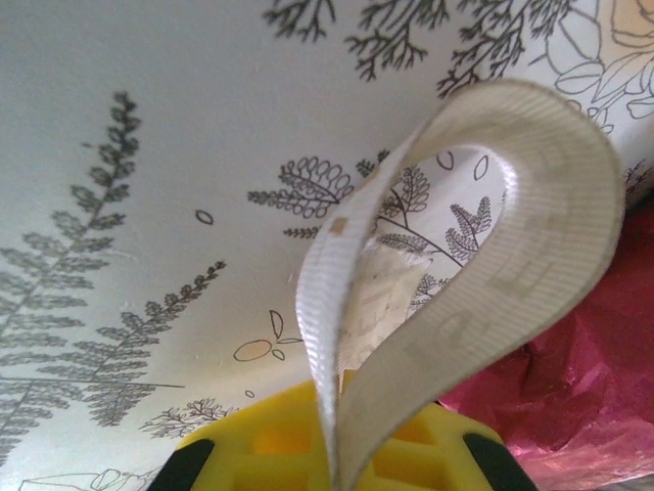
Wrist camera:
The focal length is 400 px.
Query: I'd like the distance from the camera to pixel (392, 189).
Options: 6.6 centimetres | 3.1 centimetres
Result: 6.6 centimetres
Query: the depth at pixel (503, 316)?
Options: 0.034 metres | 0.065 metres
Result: 0.065 metres
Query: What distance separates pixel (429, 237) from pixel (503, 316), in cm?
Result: 2.3 centimetres
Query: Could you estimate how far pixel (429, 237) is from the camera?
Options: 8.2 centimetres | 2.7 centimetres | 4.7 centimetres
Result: 8.2 centimetres
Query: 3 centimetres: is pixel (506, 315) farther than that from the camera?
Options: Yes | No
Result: Yes
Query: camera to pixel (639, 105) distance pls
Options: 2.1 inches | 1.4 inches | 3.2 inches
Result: 3.2 inches
